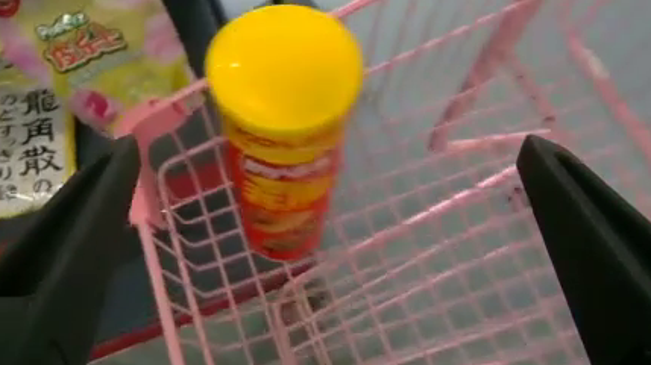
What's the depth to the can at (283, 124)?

Around 202mm.

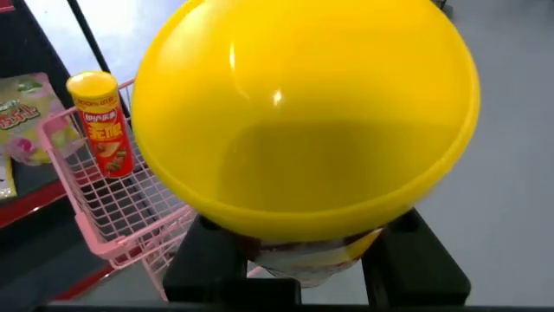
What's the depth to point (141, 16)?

Around 1937mm.

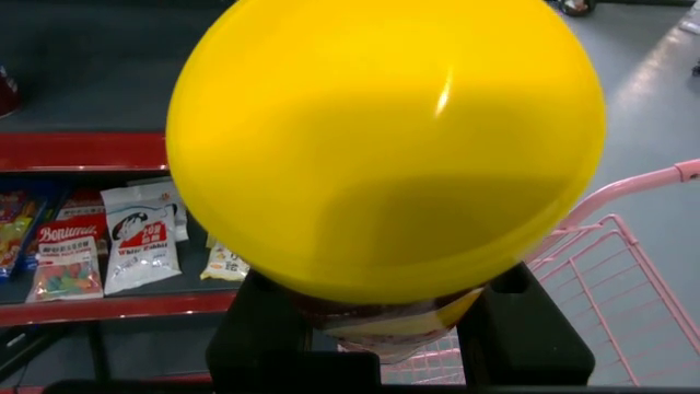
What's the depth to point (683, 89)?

Around 2327mm.

